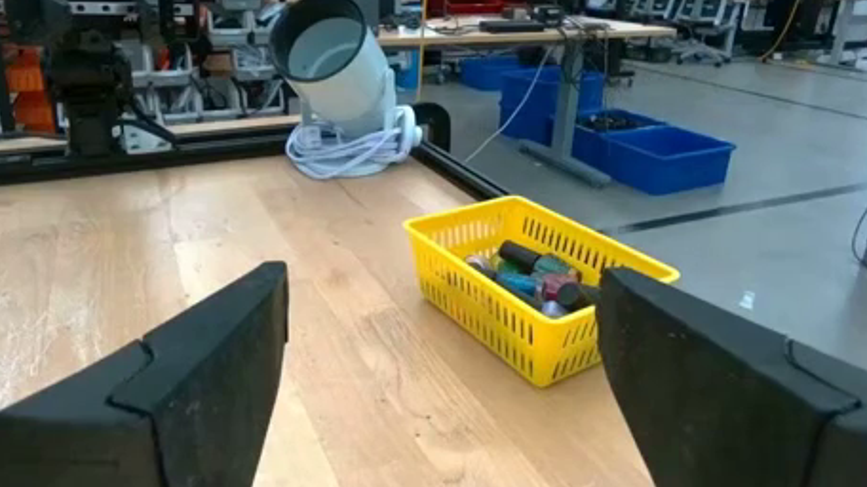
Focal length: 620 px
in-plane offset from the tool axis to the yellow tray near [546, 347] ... Right by 8.3 cm and down by 15.1 cm
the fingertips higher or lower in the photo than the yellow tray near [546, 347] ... Higher
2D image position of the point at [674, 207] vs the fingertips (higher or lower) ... Higher
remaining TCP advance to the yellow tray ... 19.3 cm
